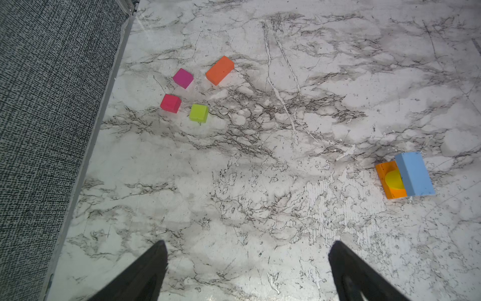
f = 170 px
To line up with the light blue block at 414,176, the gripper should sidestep right.
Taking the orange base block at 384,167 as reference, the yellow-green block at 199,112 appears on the left side in the photo.
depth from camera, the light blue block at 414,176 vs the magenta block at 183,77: closer
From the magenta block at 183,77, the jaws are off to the right as seen in the photo.
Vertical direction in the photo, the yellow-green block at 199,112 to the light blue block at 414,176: down.
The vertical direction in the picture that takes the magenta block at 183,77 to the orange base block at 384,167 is down.
